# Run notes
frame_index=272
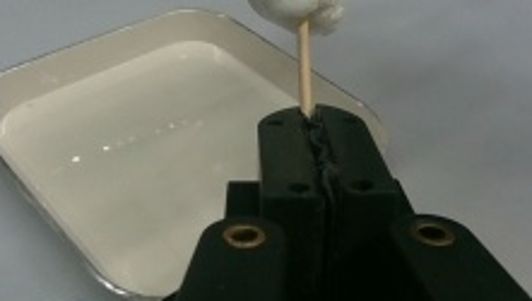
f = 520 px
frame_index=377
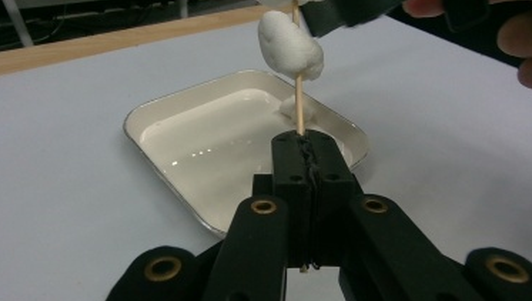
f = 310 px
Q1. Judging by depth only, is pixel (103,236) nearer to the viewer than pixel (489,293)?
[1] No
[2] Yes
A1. [1] No

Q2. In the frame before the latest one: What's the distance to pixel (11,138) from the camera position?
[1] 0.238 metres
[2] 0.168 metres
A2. [1] 0.238 metres

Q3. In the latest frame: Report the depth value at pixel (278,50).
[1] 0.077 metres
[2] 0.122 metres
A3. [2] 0.122 metres

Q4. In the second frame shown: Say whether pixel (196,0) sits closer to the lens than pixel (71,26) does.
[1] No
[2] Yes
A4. [1] No

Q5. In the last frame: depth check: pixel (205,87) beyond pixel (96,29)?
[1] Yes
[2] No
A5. [2] No

